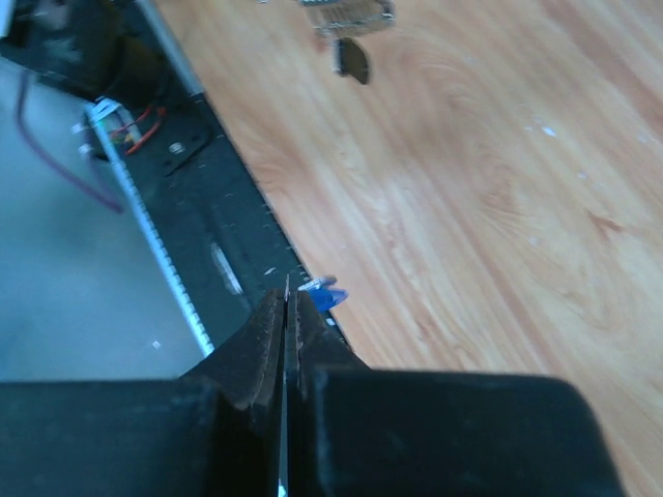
In this image, the depth of the spot at pixel (x=493, y=224) is roughly 13.5 inches.
The spot at pixel (x=496, y=174) and the spot at pixel (x=511, y=285) are 3.2 inches apart.
The camera's distance to the spot at pixel (x=267, y=75) comes out to 16.0 inches.
Between the spot at pixel (x=556, y=149) and the spot at pixel (x=638, y=105), the distance is 2.1 inches.
The spot at pixel (x=638, y=105) sits 12.5 inches from the camera.
The depth at the spot at pixel (x=495, y=187) is 13.5 inches.
Taking depth into account, the spot at pixel (x=267, y=75) and the spot at pixel (x=495, y=187) are 8.8 inches apart.
Relative to the camera, the spot at pixel (x=496, y=174) sits at a depth of 13.5 inches.
